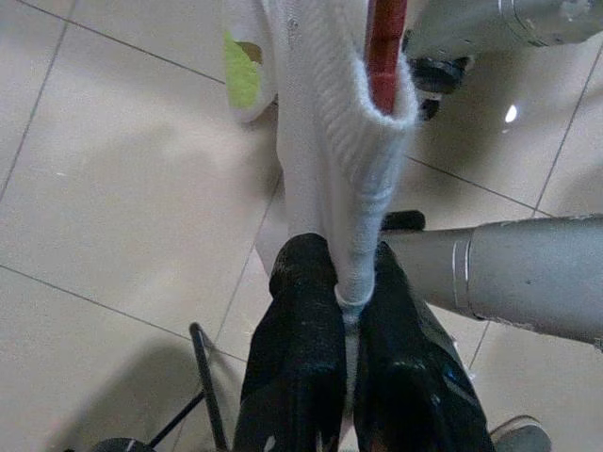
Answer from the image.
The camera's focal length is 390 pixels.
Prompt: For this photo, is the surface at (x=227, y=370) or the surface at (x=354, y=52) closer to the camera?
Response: surface at (x=354, y=52)

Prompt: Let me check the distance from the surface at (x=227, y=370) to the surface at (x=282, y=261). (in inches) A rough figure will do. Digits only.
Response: 32

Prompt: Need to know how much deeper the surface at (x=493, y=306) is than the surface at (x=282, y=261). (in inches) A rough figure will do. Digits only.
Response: 9

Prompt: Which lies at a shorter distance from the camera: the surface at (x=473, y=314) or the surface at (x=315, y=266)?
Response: surface at (x=315, y=266)

